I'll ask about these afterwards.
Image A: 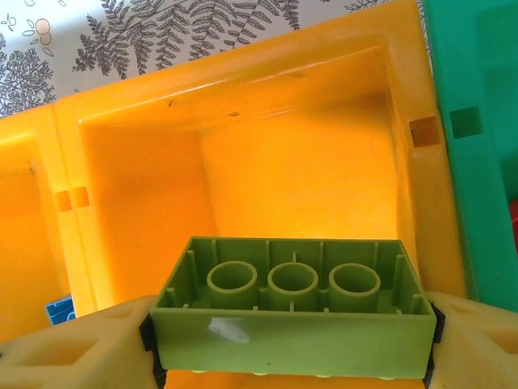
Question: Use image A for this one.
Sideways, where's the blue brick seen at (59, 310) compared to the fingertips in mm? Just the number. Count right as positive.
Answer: -132

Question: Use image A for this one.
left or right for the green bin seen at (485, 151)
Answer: right

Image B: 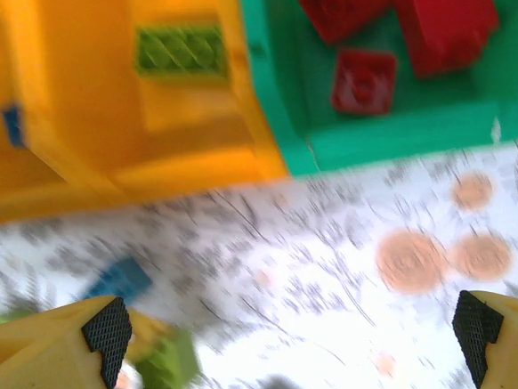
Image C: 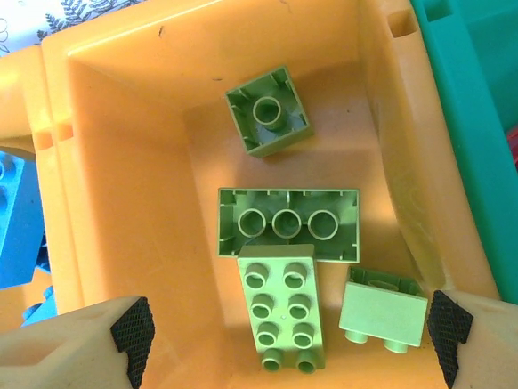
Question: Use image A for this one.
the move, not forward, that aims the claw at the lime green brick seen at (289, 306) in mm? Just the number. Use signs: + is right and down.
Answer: -1, -8

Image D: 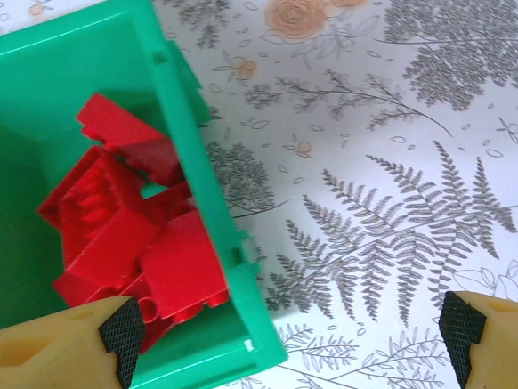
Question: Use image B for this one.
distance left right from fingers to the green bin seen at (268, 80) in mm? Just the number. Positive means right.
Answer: -9

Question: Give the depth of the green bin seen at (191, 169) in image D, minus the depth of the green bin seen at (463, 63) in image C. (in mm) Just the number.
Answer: 38

